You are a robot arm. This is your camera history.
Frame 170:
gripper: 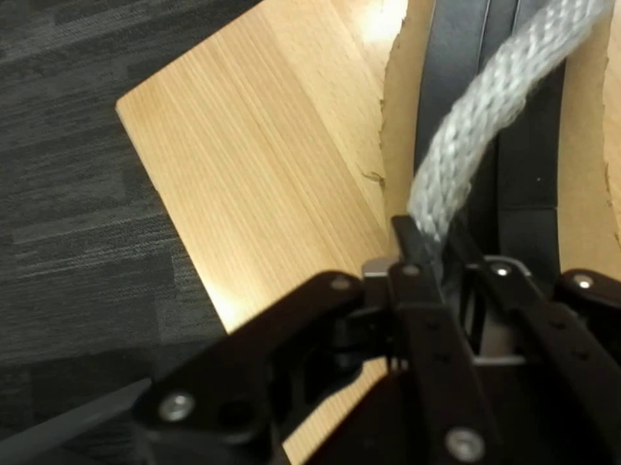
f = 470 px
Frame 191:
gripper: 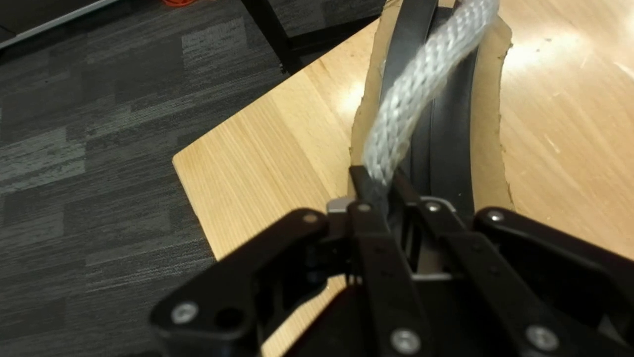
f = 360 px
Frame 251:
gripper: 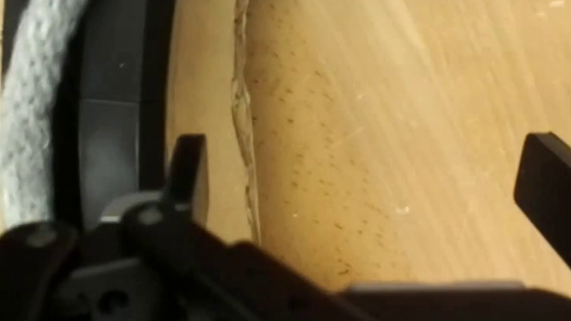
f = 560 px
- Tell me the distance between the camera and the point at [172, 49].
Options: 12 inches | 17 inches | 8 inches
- 8 inches
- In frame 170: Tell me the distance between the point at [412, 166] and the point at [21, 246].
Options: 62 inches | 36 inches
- 62 inches
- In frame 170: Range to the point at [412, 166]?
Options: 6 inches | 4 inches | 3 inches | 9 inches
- 9 inches
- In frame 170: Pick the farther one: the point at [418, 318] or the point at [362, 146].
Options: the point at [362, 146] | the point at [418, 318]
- the point at [362, 146]
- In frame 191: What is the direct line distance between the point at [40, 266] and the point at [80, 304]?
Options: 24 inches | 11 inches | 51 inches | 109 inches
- 11 inches
